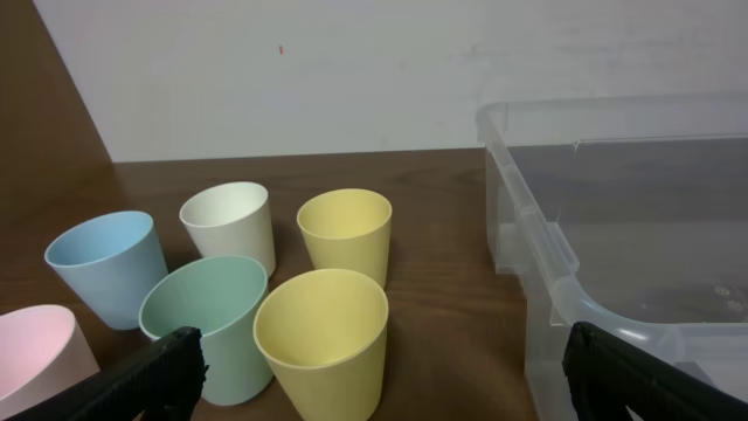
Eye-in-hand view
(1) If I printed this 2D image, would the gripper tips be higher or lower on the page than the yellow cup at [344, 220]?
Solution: lower
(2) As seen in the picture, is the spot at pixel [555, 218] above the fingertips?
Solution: yes
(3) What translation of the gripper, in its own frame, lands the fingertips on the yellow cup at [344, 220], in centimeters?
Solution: left by 2.9 cm / down by 8.8 cm / forward by 23.8 cm
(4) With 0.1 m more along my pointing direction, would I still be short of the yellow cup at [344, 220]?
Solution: yes
